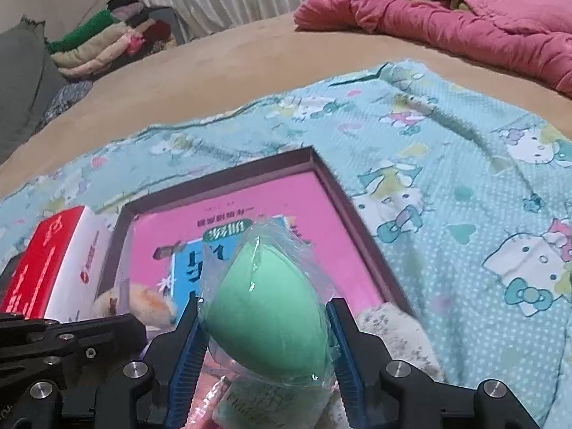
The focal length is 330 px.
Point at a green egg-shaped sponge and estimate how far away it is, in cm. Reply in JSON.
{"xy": [266, 319], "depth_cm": 9.9}
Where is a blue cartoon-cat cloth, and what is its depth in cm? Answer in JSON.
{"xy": [527, 264], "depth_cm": 20.2}
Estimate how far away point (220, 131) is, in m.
0.524
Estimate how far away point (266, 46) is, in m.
0.963
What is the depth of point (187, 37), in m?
2.433
